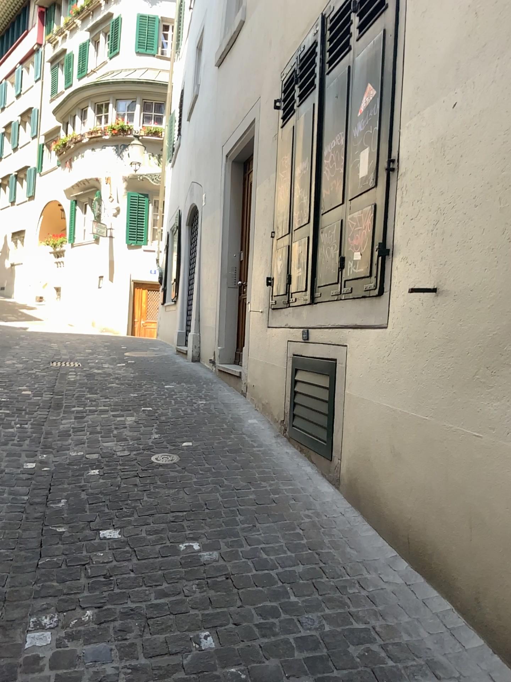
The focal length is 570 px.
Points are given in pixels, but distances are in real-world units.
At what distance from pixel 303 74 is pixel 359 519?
3.53 m

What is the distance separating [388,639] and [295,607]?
1.21 ft

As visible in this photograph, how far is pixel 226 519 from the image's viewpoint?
299 centimetres

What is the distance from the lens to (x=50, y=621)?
211 cm

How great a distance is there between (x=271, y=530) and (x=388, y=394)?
2.98 ft

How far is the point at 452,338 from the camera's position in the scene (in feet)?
7.57

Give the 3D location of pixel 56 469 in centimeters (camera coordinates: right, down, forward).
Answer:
(-126, 81, 357)

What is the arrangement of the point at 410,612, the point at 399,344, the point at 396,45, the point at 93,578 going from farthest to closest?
the point at 396,45 > the point at 399,344 > the point at 93,578 > the point at 410,612

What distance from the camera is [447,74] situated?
2400mm

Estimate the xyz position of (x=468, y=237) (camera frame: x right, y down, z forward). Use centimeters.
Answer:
(82, -40, 221)

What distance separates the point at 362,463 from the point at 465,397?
104 cm

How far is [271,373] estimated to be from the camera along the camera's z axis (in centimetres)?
491

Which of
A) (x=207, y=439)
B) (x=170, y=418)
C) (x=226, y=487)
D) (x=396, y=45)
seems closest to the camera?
(x=396, y=45)

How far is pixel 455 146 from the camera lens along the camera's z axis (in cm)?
232

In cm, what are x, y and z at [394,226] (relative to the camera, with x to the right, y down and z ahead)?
(69, -56, 286)

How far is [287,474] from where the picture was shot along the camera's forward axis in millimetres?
3654

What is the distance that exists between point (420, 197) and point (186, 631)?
2.04 meters

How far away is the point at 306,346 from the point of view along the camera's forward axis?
13.4 ft

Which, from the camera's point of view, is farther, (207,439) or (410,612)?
(207,439)

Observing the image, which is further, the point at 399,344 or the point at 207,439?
the point at 207,439

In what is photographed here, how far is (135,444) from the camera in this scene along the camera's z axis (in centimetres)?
411

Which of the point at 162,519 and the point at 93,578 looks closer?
the point at 93,578

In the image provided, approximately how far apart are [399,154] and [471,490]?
166cm
